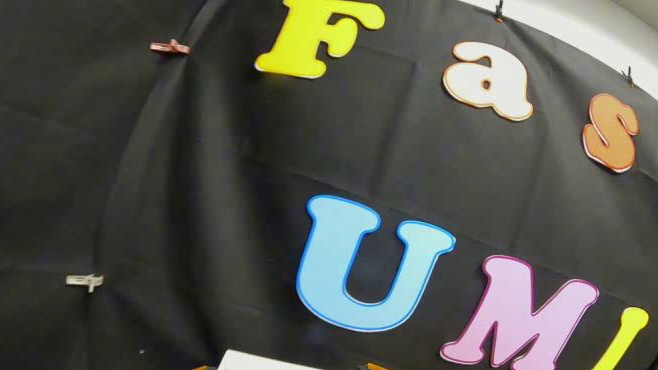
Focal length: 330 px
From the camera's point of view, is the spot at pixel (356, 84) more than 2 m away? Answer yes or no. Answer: no
